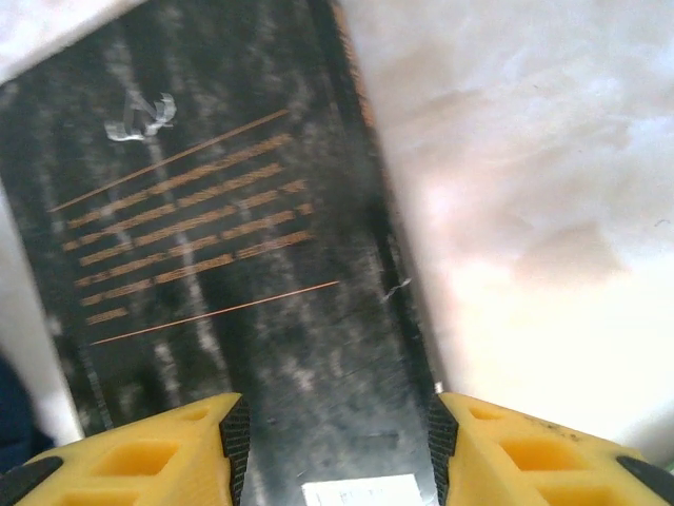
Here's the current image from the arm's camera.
The real-world distance between pixel (134, 452) and pixel (537, 226) is approximately 114 millimetres.
The estimated depth of pixel (537, 226) from the camera is 121 millimetres.
Straight-line distance, pixel (531, 468) to pixel (292, 447): 88 millimetres.
In this image, the depth of pixel (149, 151) is roughly 144 millimetres.
In the depth comparison of pixel (638, 255) and pixel (134, 452), the closer one is pixel (134, 452).
Pixel (531, 468) has a depth from the camera of 72 millimetres.
From where the picture was taken, pixel (190, 344) is about 147 millimetres away.
The photo places pixel (292, 447) at a depth of 140 millimetres.
